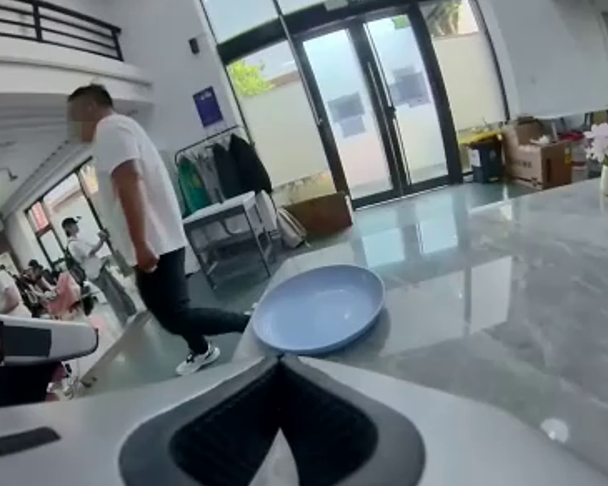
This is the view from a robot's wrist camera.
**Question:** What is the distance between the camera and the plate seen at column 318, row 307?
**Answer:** 50 cm

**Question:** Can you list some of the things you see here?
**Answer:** There is a plate, a gripper, a countertop, several people, hanging clothes, a white table, glass doors, a cardboard box and a dark bin.

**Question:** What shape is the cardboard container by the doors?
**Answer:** It is boxy, with flat sides.

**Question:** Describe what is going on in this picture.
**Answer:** A gripper is held over a shiny grey surface with a light blue dish on it, inside a bright room with glass doors. A man in a white T-shirt and dark trousers is walking past on the left. Behind him are clothes hanging on a rack, and a few other people are further back.

